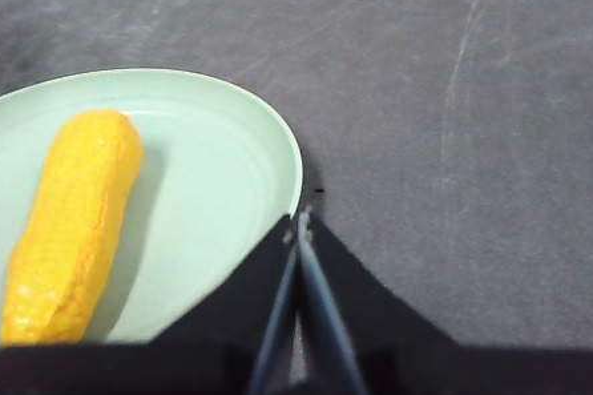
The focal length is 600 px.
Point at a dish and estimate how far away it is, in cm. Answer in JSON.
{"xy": [224, 146], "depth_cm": 32.8}
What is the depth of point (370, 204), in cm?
30.0
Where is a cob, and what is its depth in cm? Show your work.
Pixel: (73, 224)
Edge pixels: (28, 217), (118, 247)
Span in the image = √((118 - 28)² + (247 - 217)²) = 95 px
Actual span ≈ 3.8 cm
Distance from the camera = focal length · actual span / span in the image = 600 · 3.8 / 95 = 24.0 cm
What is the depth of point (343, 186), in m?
0.31
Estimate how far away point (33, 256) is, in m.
0.23
